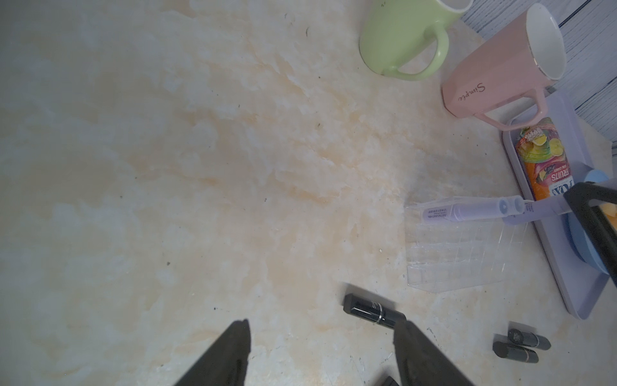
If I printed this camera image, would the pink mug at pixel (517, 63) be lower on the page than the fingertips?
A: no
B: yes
A
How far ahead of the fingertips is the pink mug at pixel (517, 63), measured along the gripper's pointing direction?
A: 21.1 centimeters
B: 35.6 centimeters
A
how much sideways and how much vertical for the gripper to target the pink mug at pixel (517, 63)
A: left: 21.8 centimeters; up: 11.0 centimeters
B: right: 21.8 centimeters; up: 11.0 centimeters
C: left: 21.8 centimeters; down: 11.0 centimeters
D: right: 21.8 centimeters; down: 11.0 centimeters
B
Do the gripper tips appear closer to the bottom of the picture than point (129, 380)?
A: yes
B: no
B
